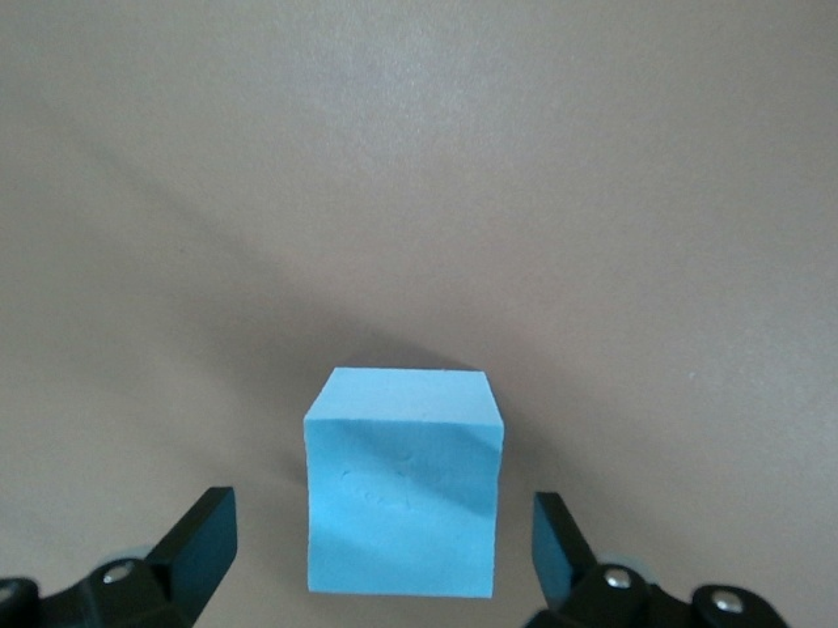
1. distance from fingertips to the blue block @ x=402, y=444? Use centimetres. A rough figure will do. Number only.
2
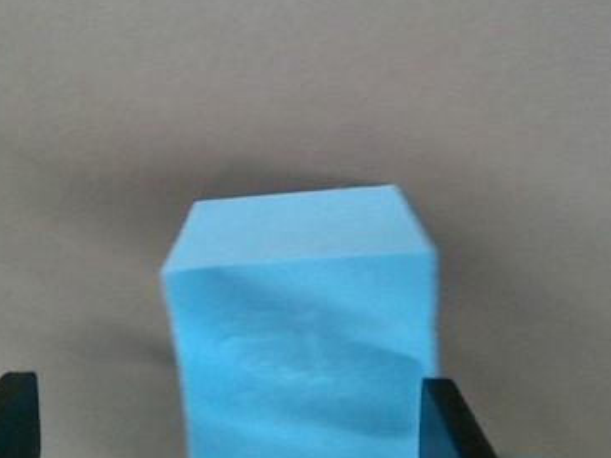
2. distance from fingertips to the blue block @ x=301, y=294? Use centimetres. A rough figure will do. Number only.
4
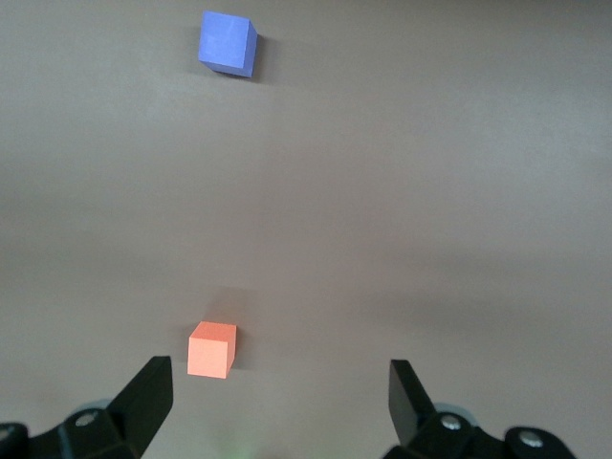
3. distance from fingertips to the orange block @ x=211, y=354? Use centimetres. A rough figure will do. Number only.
44
